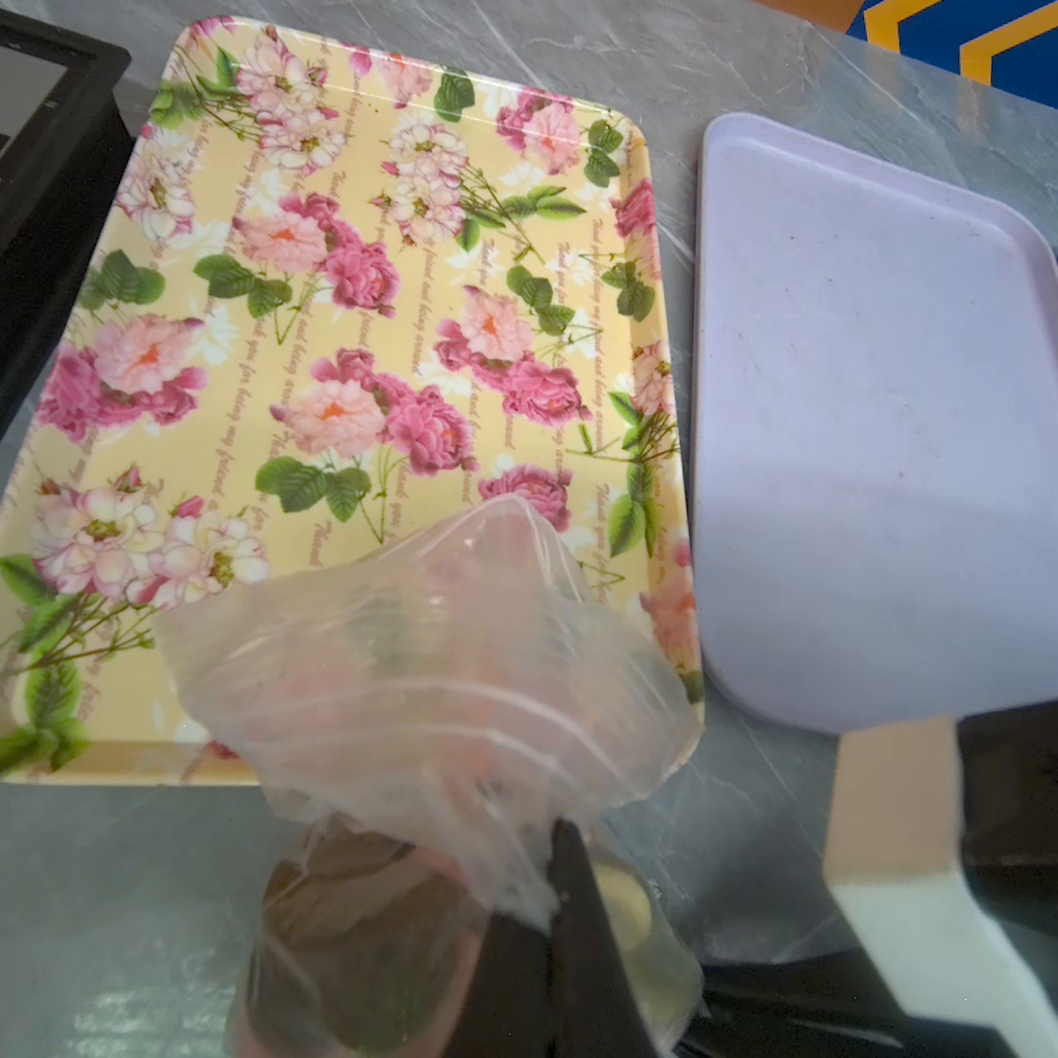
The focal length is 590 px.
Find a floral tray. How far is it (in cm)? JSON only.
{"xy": [367, 328], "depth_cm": 23.1}
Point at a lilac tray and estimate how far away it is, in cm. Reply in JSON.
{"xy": [925, 570], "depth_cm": 25.1}
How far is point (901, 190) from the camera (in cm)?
35.0
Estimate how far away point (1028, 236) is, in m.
0.354
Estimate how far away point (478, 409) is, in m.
0.229
